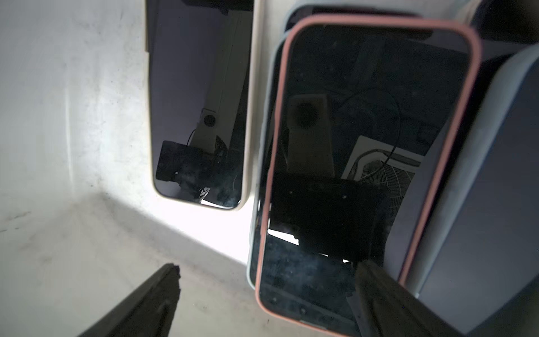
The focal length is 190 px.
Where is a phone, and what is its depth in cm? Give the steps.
Location: (377, 76)
Edge pixels: (293, 321), (393, 16)
Size in pixels = sqrt((393 - 293)**2 + (321 - 16)**2) = 321 px
Real size ~ 16.1 cm
Depth = focal length * real size / size in pixels = 190 * 16.1 / 321 = 9.5 cm
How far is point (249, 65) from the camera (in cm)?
11.5
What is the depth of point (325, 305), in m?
0.11
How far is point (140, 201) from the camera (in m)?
0.17
